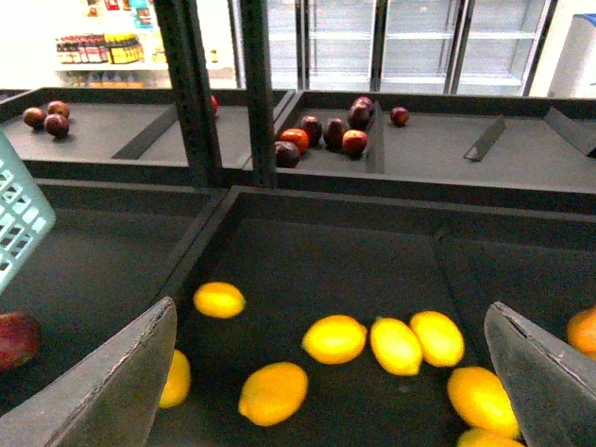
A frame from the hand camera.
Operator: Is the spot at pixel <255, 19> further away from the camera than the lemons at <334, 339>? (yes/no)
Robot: yes
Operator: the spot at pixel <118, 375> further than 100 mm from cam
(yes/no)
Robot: no
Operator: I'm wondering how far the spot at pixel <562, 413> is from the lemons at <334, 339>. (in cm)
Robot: 45.6 cm
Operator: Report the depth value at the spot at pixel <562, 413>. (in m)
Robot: 0.074 m
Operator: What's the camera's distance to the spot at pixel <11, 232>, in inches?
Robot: 16.5 in
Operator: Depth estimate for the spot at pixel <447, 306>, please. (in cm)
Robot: 62.6 cm
